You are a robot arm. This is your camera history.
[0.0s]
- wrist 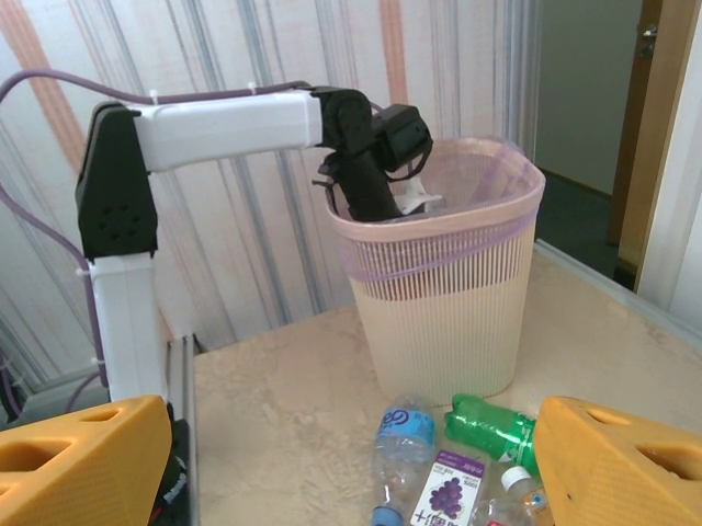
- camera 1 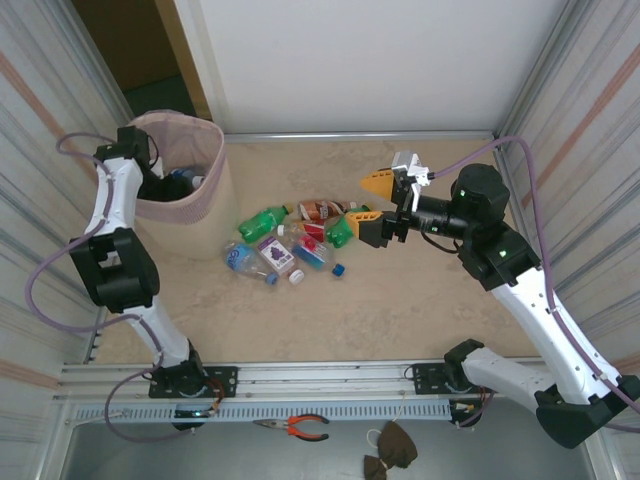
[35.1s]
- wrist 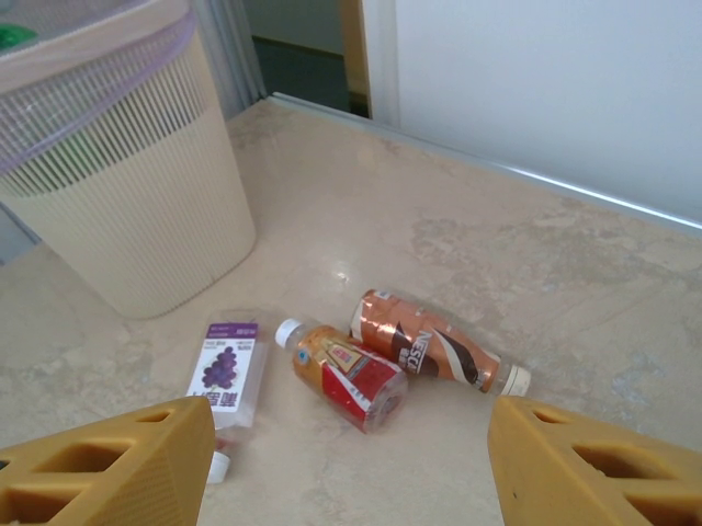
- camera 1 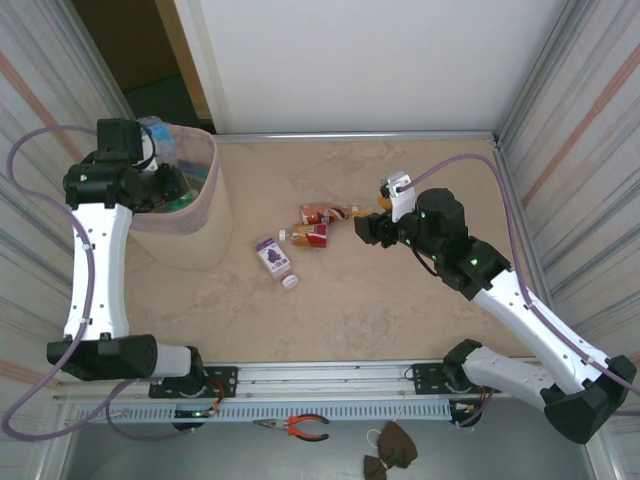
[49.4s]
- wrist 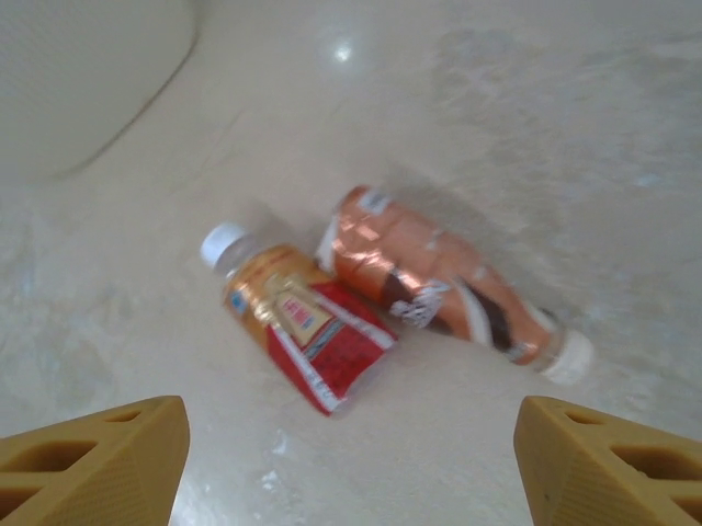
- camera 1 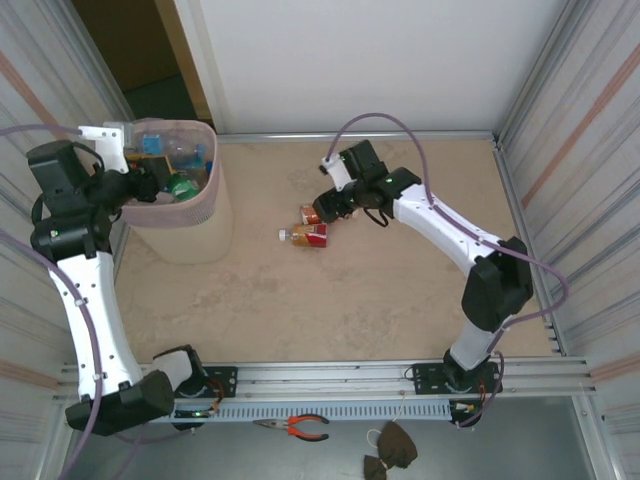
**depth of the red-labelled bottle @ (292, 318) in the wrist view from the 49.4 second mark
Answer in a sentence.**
I'd estimate 23.0cm.

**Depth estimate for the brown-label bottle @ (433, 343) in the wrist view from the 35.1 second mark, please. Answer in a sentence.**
I'd say 38.1cm.

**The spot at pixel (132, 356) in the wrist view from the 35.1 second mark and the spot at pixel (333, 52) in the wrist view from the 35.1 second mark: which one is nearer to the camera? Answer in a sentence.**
The closer one is the spot at pixel (132, 356) in the wrist view from the 35.1 second mark.

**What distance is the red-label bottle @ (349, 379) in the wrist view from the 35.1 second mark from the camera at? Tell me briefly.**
Roughly 36.1cm from the viewpoint.

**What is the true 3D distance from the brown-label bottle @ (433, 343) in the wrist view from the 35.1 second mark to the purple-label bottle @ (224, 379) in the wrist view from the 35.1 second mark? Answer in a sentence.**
It's about 19.3cm.

